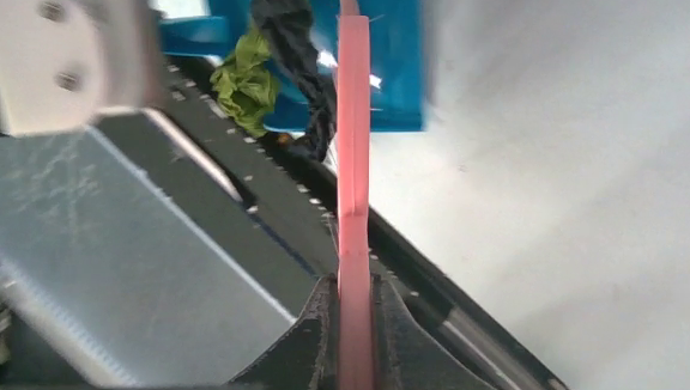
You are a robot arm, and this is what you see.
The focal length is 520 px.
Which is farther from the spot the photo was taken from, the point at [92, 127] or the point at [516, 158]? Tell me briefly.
Looks like the point at [92, 127].

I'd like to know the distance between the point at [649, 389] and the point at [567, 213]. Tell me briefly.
approx 5.3 inches

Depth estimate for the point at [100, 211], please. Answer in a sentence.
I'd say 21.1 inches.

